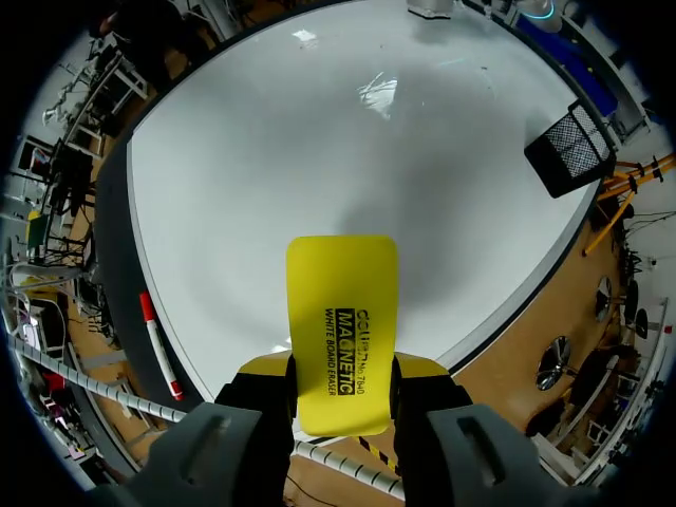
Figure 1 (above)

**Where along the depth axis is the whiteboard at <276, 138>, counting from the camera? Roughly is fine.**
201 mm

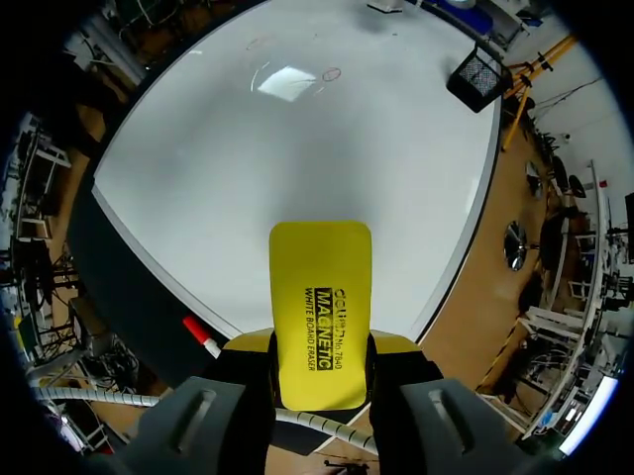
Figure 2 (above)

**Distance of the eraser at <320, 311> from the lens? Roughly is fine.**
94 mm

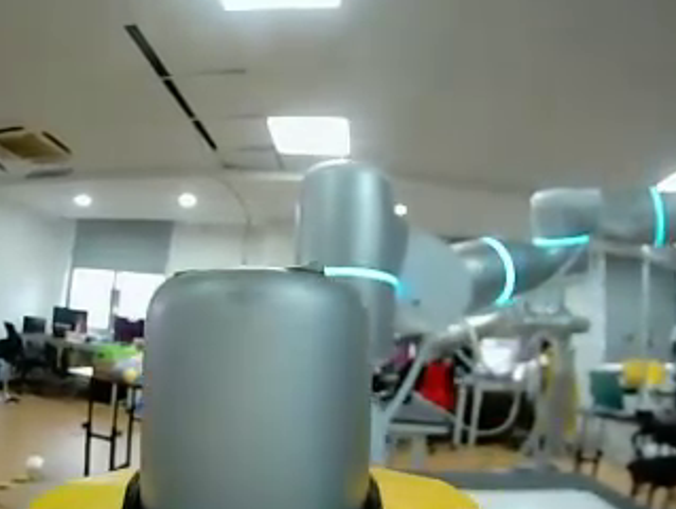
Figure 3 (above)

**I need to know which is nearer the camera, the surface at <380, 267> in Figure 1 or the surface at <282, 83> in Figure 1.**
the surface at <380, 267> in Figure 1

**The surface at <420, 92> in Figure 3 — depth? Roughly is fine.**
2826 mm

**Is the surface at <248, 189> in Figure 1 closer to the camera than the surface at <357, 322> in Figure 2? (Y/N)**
N

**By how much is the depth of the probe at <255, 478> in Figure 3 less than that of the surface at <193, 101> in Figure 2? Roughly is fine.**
135 mm

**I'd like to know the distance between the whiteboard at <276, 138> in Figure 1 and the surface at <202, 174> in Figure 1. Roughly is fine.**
97 mm

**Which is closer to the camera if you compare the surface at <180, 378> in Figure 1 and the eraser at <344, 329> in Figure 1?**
the eraser at <344, 329> in Figure 1

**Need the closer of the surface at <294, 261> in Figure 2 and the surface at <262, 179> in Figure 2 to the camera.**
the surface at <294, 261> in Figure 2

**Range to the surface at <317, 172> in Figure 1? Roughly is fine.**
194 mm

